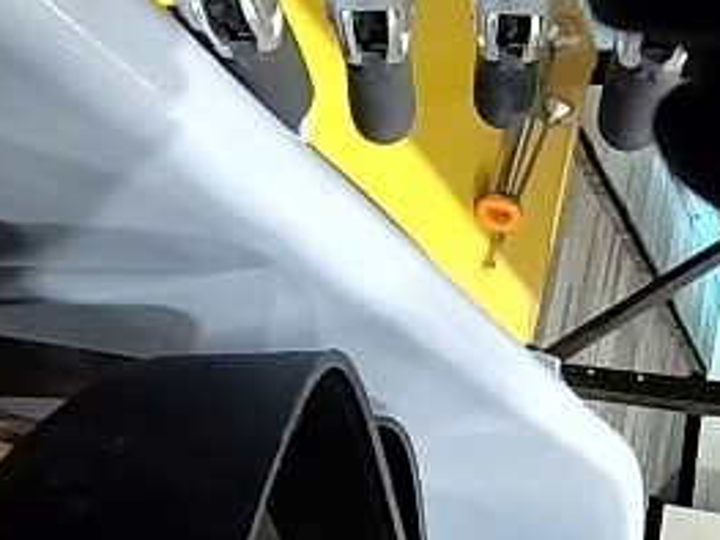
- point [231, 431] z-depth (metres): 0.09
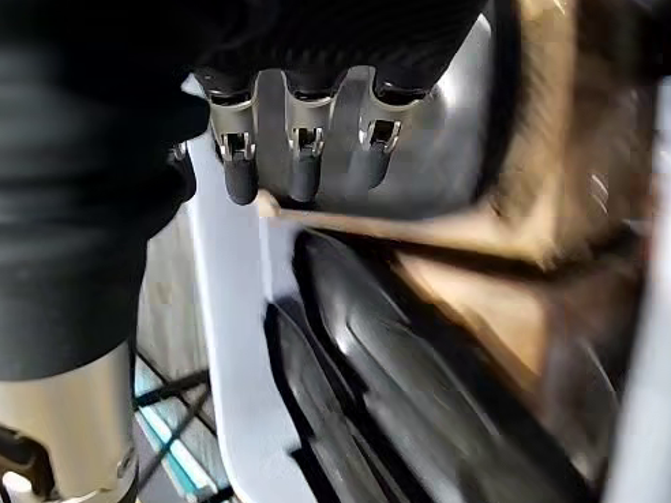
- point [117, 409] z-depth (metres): 0.07
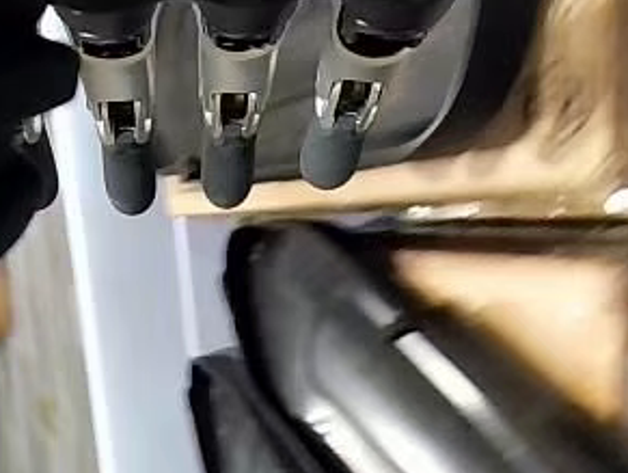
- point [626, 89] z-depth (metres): 0.24
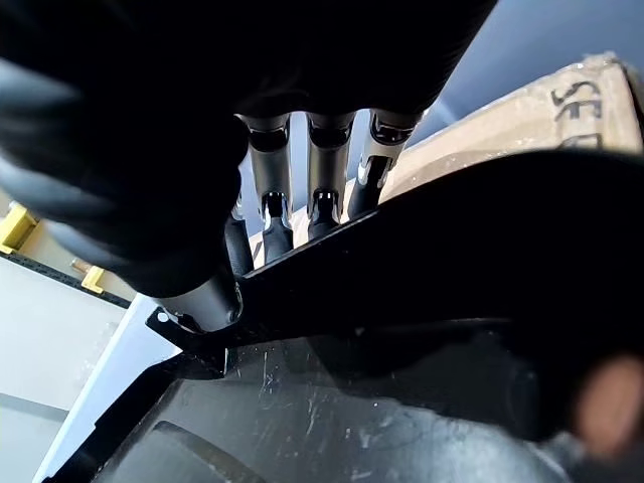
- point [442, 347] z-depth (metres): 0.12
